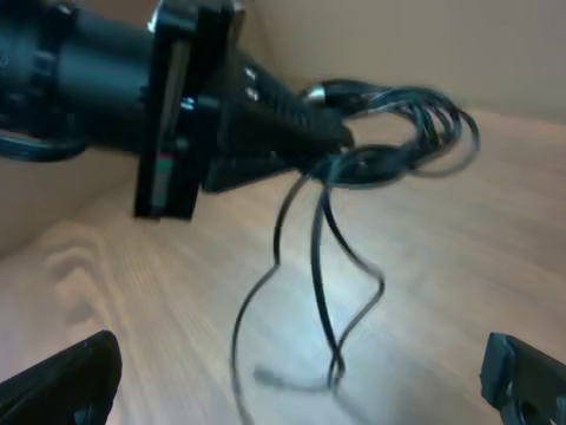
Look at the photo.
Give me the depth of pixel (73, 248). Use centimeters.
Approx. 70.4cm.

Tell which is farther away: pixel (159, 352) or pixel (515, 287).
Pixel (159, 352).

Which one is farther, camera-wise: the tiny plug at (270, 378) or pixel (448, 374)?
The tiny plug at (270, 378).

Find the real distance, not the image one, between pixel (515, 287) and the tiny plug at (270, 378). Use centimeters.
Approx. 25.3cm.

Quick one: pixel (498, 67) or pixel (505, 346), which is farther out from the camera?
Pixel (498, 67).

Determine the distance from pixel (448, 374) to pixel (455, 269). Use centimeters.
Approx. 11.1cm.

